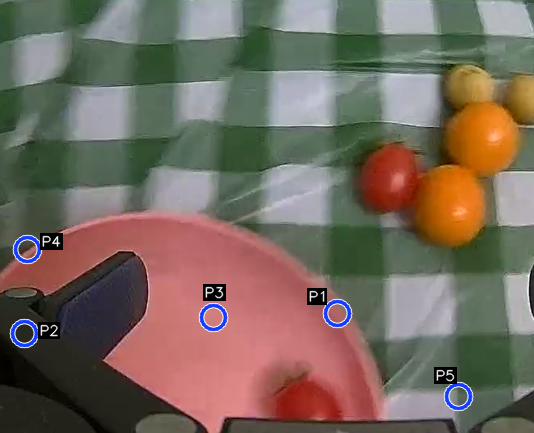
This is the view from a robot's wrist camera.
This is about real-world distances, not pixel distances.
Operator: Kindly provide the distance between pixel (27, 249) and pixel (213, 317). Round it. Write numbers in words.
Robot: Four inches
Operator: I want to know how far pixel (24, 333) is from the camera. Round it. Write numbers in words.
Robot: Three inches
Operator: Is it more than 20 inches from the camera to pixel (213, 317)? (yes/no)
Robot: No
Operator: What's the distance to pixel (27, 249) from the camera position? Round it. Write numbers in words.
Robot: Eleven inches
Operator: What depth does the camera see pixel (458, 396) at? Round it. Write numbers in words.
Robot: Ten inches
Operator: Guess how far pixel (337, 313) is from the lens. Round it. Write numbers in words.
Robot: Ten inches
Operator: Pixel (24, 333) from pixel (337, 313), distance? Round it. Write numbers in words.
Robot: Seven inches
